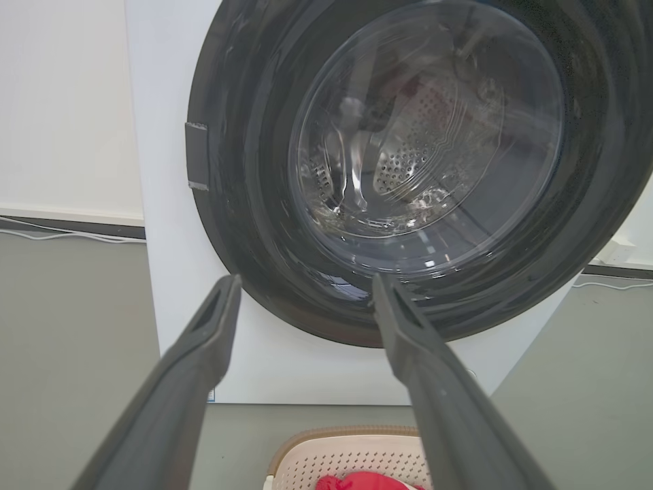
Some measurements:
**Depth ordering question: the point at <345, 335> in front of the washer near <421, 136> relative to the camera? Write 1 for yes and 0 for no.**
0

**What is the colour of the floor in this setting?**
The floor is a plain grey.

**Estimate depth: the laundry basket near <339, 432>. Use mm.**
457

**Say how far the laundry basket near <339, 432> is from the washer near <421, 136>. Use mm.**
409

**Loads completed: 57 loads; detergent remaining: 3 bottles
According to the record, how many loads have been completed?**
57 loads

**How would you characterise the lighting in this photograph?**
The scene is lit brightly and fairly evenly, with some reflections on the glossy surfaces.

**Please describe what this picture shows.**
Two grey gripper fingers point towards a white front-loading washing machine with a dark round door, with a light-coloured perforated basket holding something red below it.

